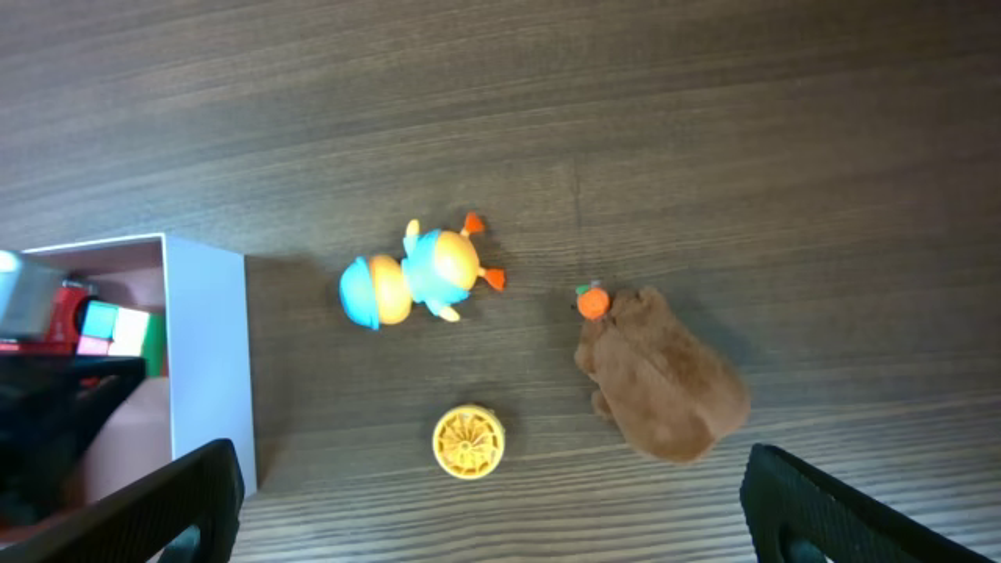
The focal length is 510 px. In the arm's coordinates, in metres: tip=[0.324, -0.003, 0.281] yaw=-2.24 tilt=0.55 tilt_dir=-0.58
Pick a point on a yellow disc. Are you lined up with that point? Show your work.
Yellow disc: pixel (466, 443)
Where the gripper would land: (517, 371)
Offset right in the picture ~ -0.035 m
Offset up in the picture ~ -0.049 m
Picture right, in the arm's axes = (cos(yaw), sin(yaw)) = (cos(-2.24), sin(-2.24)) = (-0.620, -0.784)
Picture up, in the arm's axes = (-sin(yaw), cos(yaw)) = (0.784, -0.620)
Move = offset right * picture right + offset up * picture up = -0.035 * (-0.620, -0.784) + (-0.049) * (0.784, -0.620) = (-0.017, 0.058) m
Target = tip + move = (0.324, -0.003) + (-0.017, 0.058) = (0.307, 0.055) m
Distance to move = sqrt((-0.017)**2 + 0.058**2) = 0.060 m
Lined up (within 0.02 m)? 0.060 >= 0.02, so no
